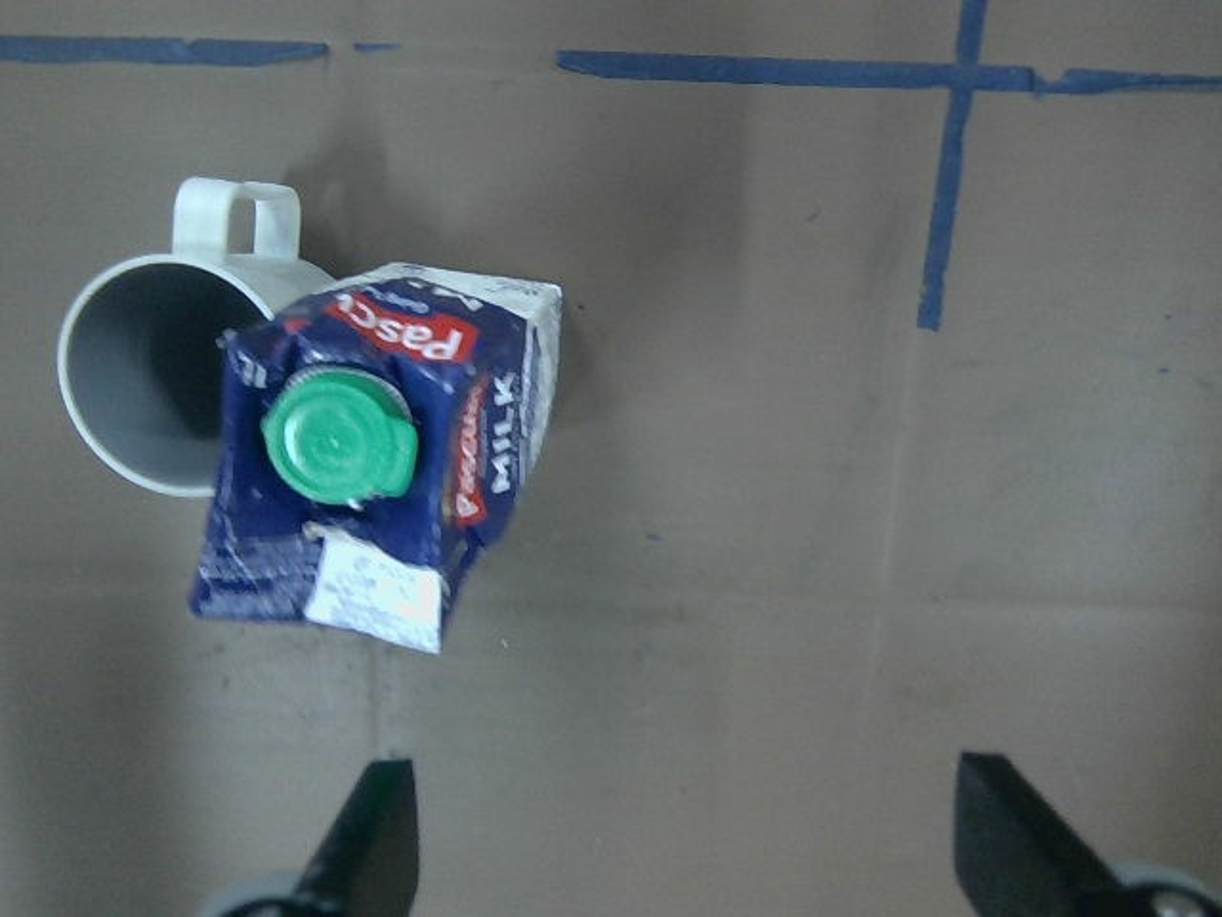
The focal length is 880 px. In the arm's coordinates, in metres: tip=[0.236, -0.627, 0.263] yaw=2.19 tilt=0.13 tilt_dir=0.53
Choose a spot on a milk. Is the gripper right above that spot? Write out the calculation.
Milk: pixel (373, 469)
Spot straight below the gripper: (648, 461)
Error right in the picture ≈ -0.070 m
Error up in the picture ≈ 0.044 m
Picture right, in the arm's axes = (cos(yaw), sin(yaw)) = (cos(2.19), sin(2.19)) = (-0.580, 0.814)
Picture up, in the arm's axes = (-sin(yaw), cos(yaw)) = (-0.814, -0.580)
Move = error right × picture right + error up × picture up = -0.070 × (-0.580, 0.814) + 0.044 × (-0.814, -0.580) = (0.005, -0.083) m
New position = tip + move = (0.236, -0.627) + (0.005, -0.083) = (0.241, -0.710) m
Length of the move = √(0.005² + (-0.083)²) = 0.083 m
Lined up (within 0.02 m)? 0.083 ≥ 0.02, so no
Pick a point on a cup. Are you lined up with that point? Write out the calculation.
Cup: pixel (144, 375)
Spot straight below the gripper: (648, 461)
Error right in the picture ≈ -0.192 m
Error up in the picture ≈ 0.052 m
Picture right, in the arm's axes = (cos(yaw), sin(yaw)) = (cos(2.19), sin(2.19)) = (-0.580, 0.814)
Picture up, in the arm's axes = (-sin(yaw), cos(yaw)) = (-0.814, -0.580)
Move = error right × picture right + error up × picture up = -0.192 × (-0.580, 0.814) + 0.052 × (-0.814, -0.580) = (0.069, -0.186) m
New position = tip + move = (0.236, -0.627) + (0.069, -0.186) = (0.305, -0.813) m
Length of the move = √(0.069² + (-0.186)²) = 0.198 m
Lined up (within 0.02 m)? 0.198 ≥ 0.02, so no
